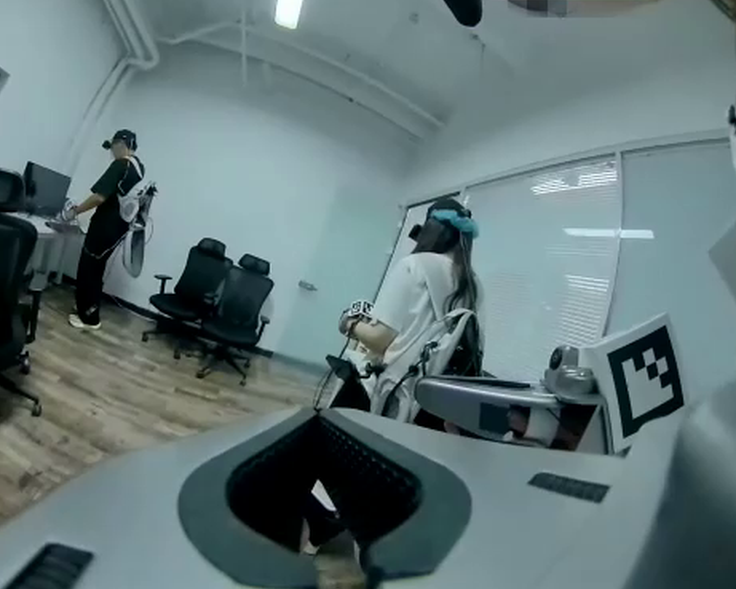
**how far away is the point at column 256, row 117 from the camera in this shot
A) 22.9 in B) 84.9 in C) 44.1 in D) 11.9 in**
B)

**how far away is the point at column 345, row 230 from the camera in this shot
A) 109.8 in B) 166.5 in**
A)

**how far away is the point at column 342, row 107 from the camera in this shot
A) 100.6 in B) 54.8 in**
A)

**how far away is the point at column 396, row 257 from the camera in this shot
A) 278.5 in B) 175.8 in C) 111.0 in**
C)

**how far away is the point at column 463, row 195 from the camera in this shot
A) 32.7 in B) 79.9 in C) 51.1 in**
B)

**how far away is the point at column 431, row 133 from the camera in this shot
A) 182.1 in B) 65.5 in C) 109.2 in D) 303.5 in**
C)

